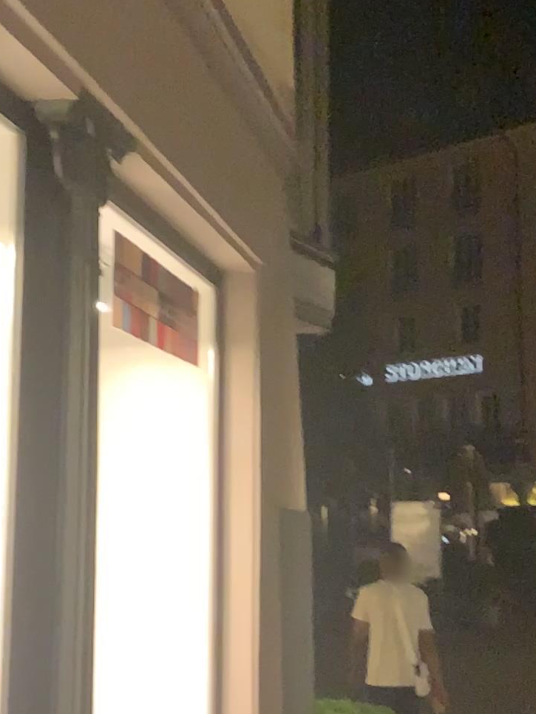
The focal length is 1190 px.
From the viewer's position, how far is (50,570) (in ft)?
9.44

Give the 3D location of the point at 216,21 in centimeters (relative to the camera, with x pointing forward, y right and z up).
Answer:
(412, -17, 115)

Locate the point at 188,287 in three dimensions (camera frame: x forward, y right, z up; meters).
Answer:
(4.64, -0.31, 0.27)

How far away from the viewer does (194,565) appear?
4748mm

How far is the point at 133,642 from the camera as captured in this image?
4.78 meters

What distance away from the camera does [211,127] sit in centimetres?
412

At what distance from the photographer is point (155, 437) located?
4.87 m

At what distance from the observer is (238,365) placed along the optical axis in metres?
4.96

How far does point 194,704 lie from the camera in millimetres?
4661

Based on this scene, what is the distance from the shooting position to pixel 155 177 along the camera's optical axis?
11.7 ft

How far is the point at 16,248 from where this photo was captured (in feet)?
9.21
